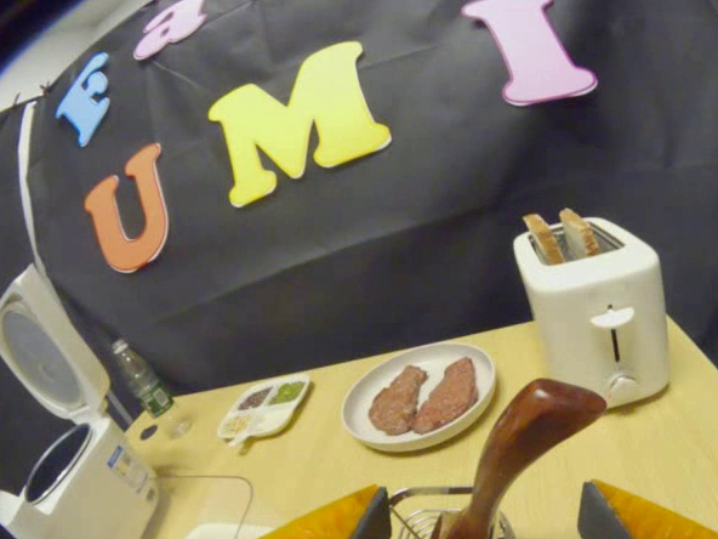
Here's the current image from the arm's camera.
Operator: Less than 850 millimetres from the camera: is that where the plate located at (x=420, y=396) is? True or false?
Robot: True.
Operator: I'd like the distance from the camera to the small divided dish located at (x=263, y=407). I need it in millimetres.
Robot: Around 605 millimetres.
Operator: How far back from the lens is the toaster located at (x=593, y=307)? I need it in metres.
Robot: It's about 0.273 metres away.
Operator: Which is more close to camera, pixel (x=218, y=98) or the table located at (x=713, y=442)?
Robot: the table located at (x=713, y=442)
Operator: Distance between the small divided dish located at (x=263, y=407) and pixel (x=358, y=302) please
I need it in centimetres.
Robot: Approximately 28.9 centimetres.
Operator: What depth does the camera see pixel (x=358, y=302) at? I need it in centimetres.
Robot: The camera is 76.0 centimetres from pixel (x=358, y=302).
